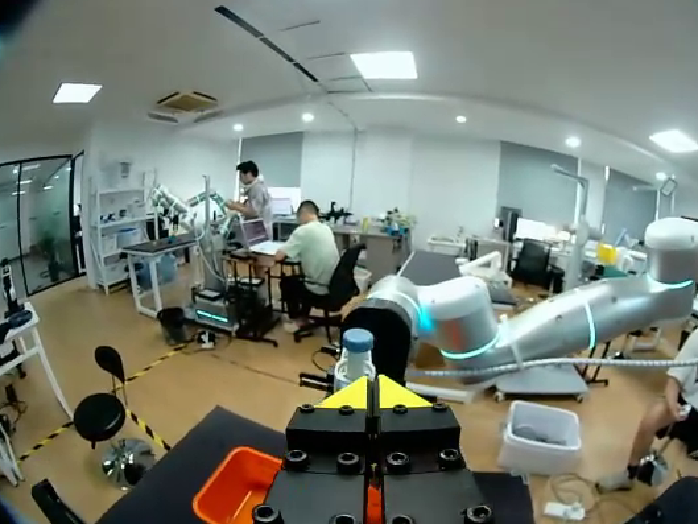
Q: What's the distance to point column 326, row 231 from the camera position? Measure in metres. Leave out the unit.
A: 2.254
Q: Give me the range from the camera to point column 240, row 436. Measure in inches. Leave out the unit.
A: 18.5
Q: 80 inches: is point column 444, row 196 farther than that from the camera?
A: yep
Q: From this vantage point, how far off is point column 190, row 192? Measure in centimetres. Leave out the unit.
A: 476.0
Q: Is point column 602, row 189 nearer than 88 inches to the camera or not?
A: nope
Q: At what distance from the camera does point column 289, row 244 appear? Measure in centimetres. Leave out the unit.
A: 215.2
